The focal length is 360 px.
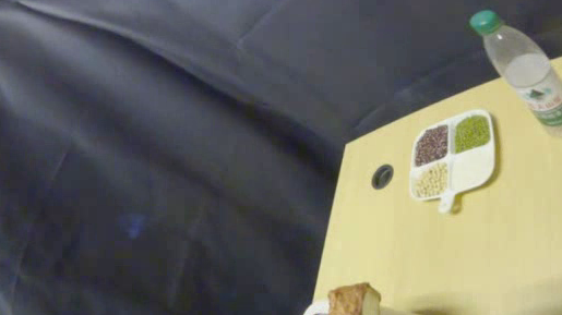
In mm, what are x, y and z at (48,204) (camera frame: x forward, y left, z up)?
(668, 519, -73)

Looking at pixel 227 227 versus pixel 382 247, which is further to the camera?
pixel 227 227

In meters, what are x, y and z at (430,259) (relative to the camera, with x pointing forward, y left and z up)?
(0.462, -0.215, -0.164)

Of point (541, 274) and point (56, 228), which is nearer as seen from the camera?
point (541, 274)

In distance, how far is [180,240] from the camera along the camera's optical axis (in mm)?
775

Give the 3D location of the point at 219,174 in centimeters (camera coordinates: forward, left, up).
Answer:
(85.3, 14.6, -4.3)

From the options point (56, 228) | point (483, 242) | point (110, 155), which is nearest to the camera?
point (483, 242)

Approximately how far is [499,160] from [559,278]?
0.227 meters

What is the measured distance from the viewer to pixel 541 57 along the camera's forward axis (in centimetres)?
31.8

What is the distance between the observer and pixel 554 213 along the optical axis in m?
0.336

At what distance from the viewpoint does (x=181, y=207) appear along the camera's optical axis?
801 mm

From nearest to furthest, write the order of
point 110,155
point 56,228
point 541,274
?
point 541,274 → point 56,228 → point 110,155

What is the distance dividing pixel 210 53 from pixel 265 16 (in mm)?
178

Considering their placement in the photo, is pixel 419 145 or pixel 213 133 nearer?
pixel 419 145

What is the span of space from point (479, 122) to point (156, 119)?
2.218 ft

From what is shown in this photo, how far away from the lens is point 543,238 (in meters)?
0.331

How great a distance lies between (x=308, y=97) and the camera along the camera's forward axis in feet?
2.828

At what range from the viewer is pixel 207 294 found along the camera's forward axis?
0.755 metres

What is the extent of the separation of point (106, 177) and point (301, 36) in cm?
53.5

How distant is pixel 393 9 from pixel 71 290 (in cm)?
89.2

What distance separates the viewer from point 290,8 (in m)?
0.656

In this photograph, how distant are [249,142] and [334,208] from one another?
0.286m

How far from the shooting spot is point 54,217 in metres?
0.665
